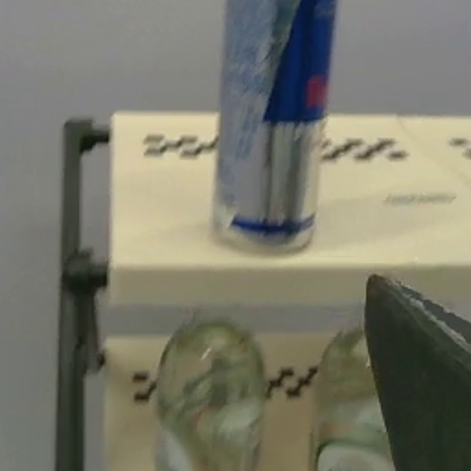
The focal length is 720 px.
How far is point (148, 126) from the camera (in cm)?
54.1
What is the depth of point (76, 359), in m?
0.465
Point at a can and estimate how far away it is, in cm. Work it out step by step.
Pixel: (282, 6)
Edge pixels: (219, 103), (324, 111)
Size in the image = sqrt((324 - 219)**2 + (111 - 103)**2) = 105 px
Real size ~ 5.0 cm
Depth = focal length * real size / size in the image = 720 * 5.0 / 105 = 34.3 cm
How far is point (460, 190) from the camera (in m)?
0.453
